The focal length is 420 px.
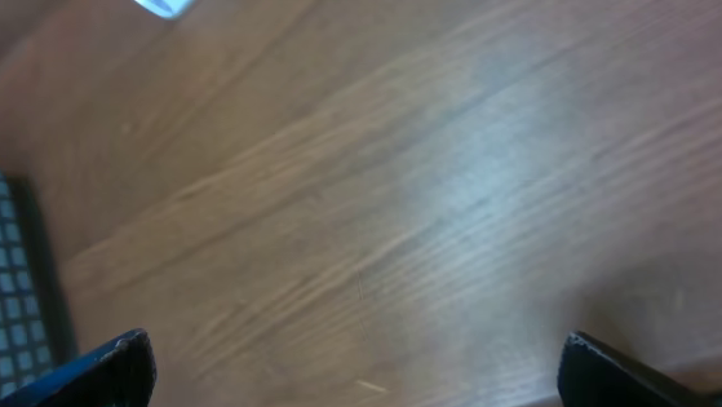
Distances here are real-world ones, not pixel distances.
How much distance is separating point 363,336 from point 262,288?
0.430 ft

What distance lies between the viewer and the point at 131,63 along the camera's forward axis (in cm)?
57.0

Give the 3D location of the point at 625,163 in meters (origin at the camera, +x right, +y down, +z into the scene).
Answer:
(0.219, -0.033, 0.348)

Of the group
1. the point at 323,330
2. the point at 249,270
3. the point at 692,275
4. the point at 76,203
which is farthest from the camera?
the point at 76,203

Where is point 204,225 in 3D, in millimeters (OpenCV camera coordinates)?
(-194, 27, 515)

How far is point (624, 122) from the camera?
1.144 ft

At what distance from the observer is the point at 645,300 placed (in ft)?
1.12

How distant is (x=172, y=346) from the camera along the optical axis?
533 mm

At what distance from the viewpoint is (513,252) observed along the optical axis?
0.38 metres

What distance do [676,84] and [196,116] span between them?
0.50 metres

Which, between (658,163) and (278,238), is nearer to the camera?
(658,163)

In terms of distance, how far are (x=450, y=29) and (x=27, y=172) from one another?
680 millimetres

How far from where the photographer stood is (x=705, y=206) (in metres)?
0.33

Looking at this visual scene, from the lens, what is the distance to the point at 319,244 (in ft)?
1.49

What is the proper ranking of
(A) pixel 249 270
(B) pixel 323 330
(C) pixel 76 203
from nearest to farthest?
(B) pixel 323 330 → (A) pixel 249 270 → (C) pixel 76 203

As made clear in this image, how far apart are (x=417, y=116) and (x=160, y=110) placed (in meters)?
0.35

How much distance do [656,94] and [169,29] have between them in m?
0.55

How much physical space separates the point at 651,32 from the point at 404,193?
24.5cm

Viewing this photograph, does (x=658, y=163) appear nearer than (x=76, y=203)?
Yes

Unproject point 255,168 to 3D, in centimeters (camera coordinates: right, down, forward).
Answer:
(-12.4, -4.1, 48.8)

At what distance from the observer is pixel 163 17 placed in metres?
0.55

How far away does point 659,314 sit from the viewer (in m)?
0.34

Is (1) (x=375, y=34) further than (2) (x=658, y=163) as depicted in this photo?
Yes
